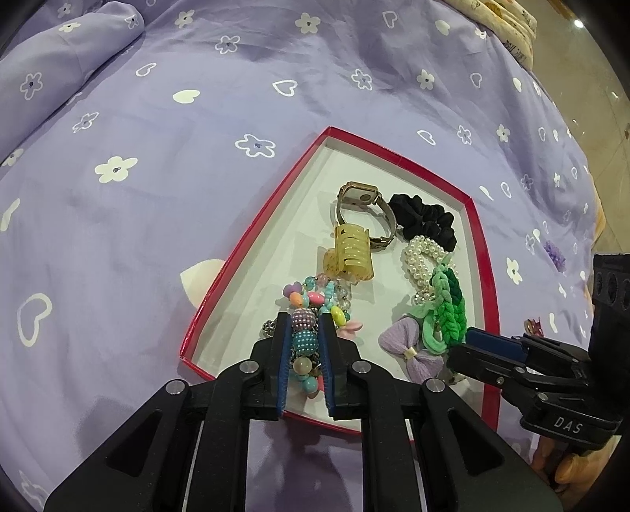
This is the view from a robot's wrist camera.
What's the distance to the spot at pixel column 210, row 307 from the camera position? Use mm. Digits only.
120
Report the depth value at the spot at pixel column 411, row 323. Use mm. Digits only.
150
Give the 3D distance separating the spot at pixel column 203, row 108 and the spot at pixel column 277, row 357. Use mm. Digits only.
286
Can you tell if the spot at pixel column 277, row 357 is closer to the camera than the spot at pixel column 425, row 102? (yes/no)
Yes.
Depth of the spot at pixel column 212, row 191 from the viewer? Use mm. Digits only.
181
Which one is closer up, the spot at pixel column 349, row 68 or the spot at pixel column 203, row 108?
spot at pixel column 203, row 108
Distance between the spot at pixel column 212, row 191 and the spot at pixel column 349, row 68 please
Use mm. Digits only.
330
